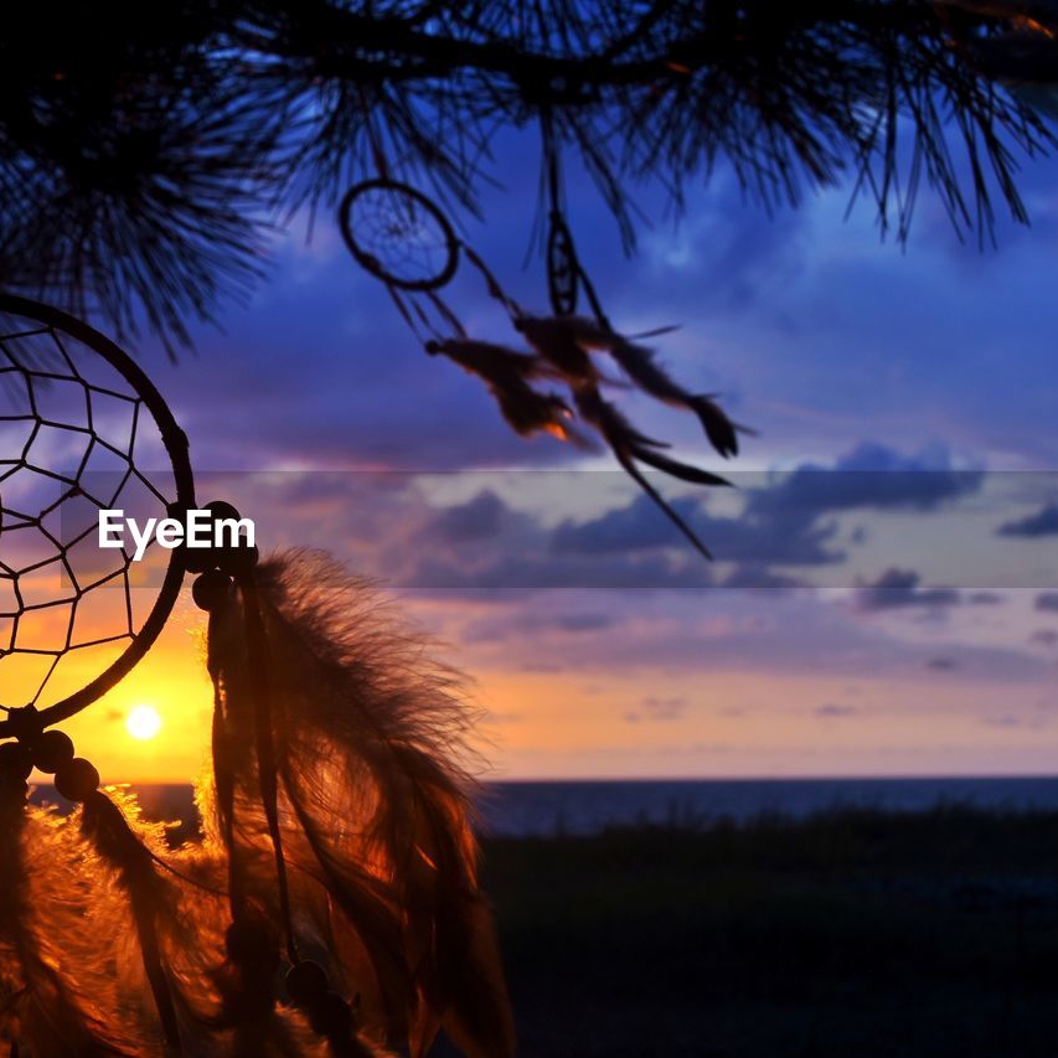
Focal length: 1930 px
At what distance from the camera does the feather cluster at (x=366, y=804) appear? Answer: Roughly 65 centimeters.
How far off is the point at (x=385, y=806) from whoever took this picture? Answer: Roughly 65 centimeters.
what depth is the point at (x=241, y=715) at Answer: Roughly 64 centimeters.
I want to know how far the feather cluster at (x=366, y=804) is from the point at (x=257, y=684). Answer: Roughly 6 centimeters.
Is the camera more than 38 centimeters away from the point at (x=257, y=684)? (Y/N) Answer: Y.
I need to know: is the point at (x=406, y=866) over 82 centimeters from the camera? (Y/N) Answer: N.
